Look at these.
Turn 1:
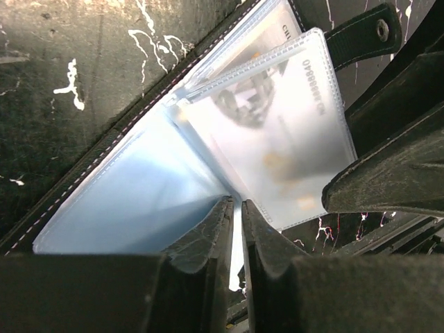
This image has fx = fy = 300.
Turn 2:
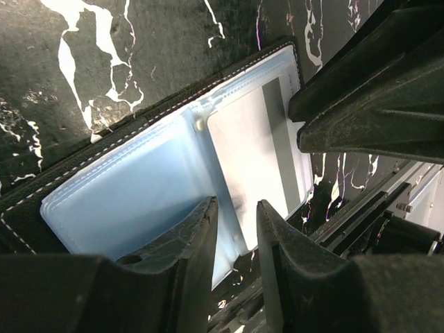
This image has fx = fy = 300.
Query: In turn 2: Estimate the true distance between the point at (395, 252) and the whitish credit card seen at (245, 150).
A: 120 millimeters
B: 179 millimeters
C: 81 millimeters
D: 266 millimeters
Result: D: 266 millimeters
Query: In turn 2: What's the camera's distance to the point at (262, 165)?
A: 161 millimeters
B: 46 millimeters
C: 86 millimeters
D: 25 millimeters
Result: A: 161 millimeters
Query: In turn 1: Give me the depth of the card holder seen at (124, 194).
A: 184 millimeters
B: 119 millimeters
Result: B: 119 millimeters
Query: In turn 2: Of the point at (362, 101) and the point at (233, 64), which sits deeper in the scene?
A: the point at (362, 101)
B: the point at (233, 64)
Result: B: the point at (233, 64)
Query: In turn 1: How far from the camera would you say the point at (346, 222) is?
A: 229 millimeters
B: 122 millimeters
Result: A: 229 millimeters
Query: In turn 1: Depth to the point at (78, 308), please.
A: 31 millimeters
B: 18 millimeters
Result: A: 31 millimeters
